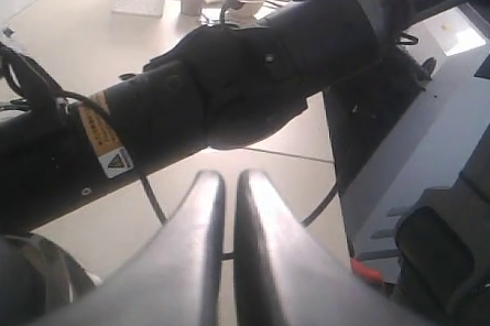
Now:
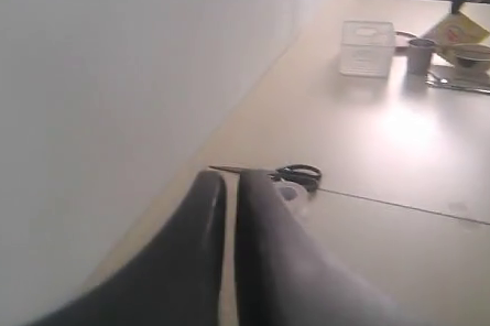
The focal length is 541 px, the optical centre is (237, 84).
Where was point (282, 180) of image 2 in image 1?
[15, 112]
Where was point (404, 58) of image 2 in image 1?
[179, 0]
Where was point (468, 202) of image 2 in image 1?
hidden
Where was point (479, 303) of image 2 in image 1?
hidden
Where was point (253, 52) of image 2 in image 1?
out of view
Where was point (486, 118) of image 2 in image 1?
hidden
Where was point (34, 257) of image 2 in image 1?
out of view
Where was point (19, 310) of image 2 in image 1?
out of view
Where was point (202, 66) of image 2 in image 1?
out of view
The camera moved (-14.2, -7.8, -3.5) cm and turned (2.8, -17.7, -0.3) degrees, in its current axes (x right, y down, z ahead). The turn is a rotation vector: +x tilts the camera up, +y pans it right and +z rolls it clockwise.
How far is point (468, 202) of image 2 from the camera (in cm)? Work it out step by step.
Match in image 1: hidden, so can't triangulate
Estimated depth ≈ 85.9 cm
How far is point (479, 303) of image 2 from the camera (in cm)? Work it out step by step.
Match in image 1: hidden, so can't triangulate
Estimated depth ≈ 67.7 cm
